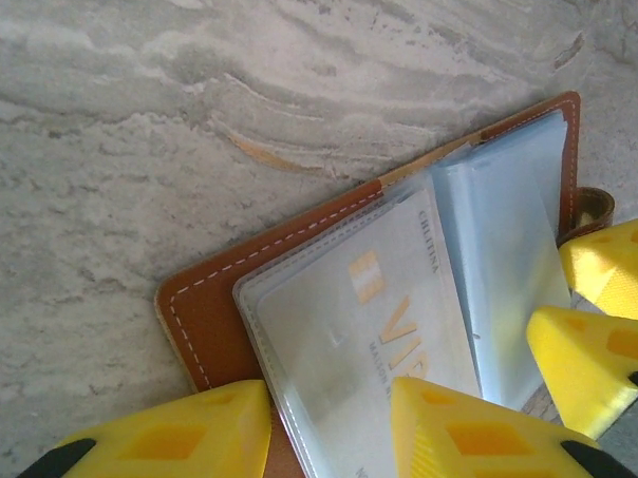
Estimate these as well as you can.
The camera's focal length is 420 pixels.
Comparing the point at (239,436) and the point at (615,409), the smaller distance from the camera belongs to the point at (239,436).
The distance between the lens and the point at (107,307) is 72 mm.
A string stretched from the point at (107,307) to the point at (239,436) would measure 32 mm.
